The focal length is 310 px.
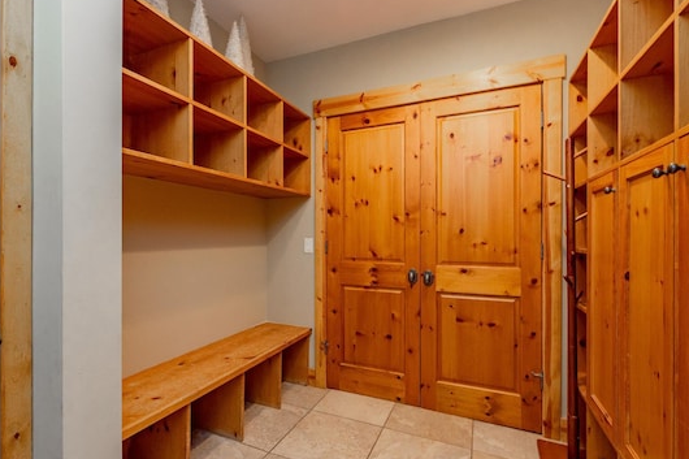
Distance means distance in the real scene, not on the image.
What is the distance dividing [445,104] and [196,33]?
1.62 metres

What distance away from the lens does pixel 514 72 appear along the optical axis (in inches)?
83.6

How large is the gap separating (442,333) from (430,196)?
0.97 metres

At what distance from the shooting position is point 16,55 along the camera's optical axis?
0.88 metres

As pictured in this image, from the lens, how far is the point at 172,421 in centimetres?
148

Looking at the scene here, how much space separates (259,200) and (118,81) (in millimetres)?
1636

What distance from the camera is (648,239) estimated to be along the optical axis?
108 cm

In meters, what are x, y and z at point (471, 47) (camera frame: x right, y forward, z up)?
(0.86, 2.24, 1.24)

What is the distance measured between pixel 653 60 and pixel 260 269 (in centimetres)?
253

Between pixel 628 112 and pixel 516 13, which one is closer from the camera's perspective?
pixel 628 112

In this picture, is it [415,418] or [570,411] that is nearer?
[570,411]

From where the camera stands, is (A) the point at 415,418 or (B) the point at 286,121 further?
(B) the point at 286,121

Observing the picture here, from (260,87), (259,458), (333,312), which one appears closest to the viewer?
(259,458)

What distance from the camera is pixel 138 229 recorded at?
64.3 inches

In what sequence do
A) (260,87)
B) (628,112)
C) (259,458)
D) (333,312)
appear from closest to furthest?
(628,112)
(259,458)
(260,87)
(333,312)

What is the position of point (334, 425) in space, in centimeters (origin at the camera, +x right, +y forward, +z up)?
(-7, 199, -127)

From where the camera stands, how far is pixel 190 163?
148 cm

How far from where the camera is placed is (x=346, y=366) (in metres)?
2.48

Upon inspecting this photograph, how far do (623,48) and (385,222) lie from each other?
1496 millimetres

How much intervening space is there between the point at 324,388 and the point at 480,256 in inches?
62.0

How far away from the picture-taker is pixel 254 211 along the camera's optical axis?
2.61 metres

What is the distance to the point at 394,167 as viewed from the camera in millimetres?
2395

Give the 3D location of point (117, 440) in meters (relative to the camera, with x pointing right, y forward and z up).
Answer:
(-0.80, 1.04, -0.74)
